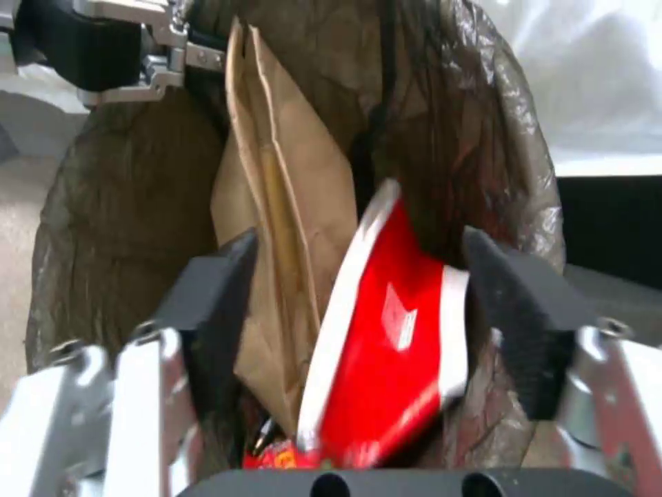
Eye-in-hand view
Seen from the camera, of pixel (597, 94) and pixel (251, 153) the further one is pixel (597, 94).
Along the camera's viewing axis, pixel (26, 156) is 37.0 inches out.
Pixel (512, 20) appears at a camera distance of 10.9 inches.
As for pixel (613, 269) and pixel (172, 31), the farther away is pixel (613, 269).
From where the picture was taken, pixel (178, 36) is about 7.8 inches away.
